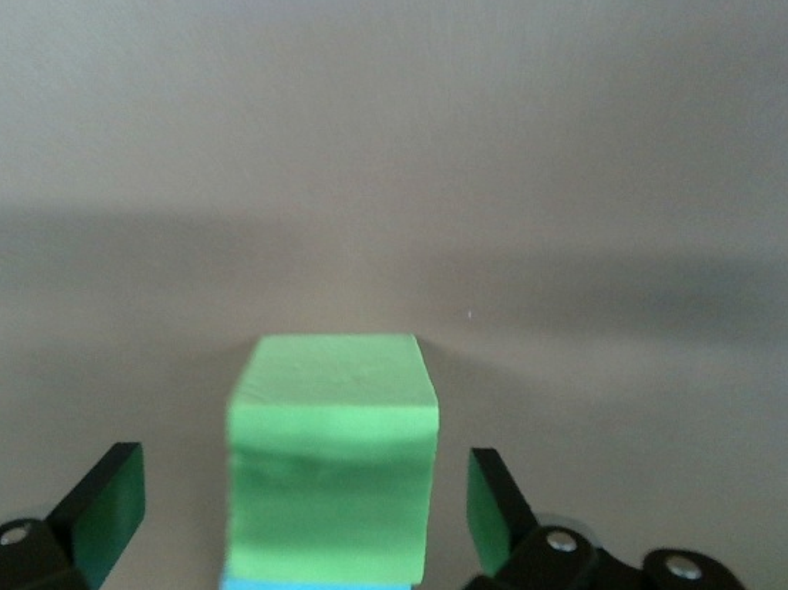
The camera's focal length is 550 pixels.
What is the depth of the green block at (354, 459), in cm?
14.8
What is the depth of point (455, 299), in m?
0.205
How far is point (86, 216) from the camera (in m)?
0.199
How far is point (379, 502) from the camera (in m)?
0.151
